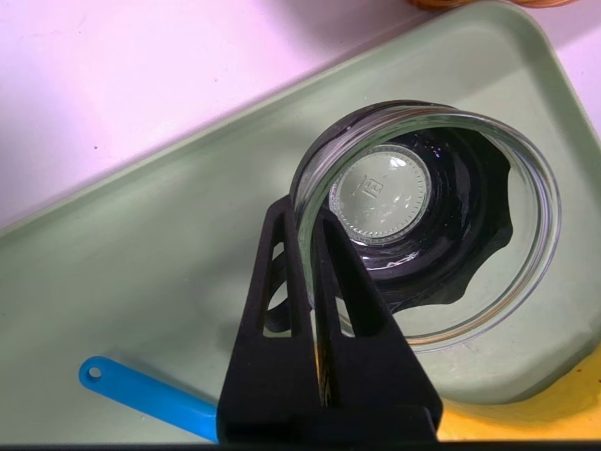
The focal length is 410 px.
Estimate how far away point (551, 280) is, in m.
0.210
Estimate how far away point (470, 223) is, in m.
0.125
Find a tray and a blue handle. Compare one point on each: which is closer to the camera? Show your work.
Tray: at (110, 279), depth ≈ 18.8 cm
Blue handle: at (107, 378), depth ≈ 16.5 cm
Comparison: 16.5 < 18.8
Closer to the camera: blue handle
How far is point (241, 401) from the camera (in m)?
0.060
